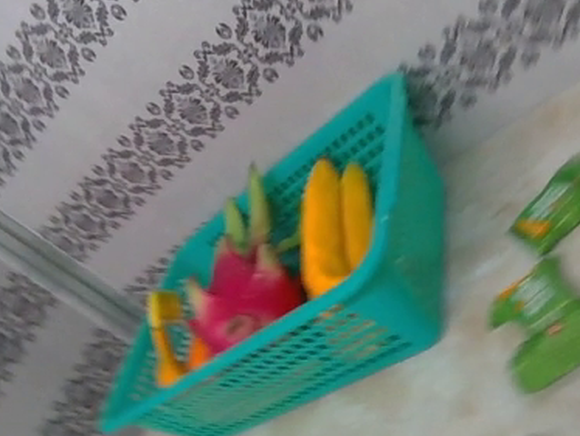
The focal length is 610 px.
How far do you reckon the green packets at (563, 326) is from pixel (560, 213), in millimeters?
89 millimetres

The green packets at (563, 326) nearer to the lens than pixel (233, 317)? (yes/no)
yes

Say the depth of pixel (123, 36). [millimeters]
583 millimetres

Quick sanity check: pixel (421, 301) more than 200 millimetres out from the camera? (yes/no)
yes

